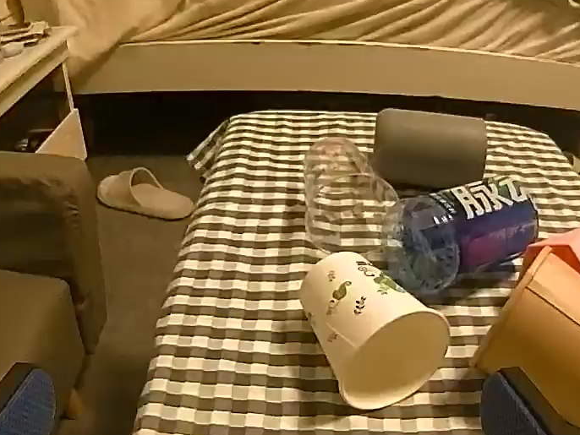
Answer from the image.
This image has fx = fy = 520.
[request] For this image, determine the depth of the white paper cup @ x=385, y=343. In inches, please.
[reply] 10.5 inches from the camera.
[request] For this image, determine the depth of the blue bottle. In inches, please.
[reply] 13.0 inches from the camera.
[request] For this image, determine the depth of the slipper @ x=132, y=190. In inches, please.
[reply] 52.7 inches from the camera.
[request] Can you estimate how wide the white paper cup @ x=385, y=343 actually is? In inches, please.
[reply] Around 2.3 inches across.
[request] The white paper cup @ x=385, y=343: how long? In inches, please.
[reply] Somewhere around 3.8 inches.
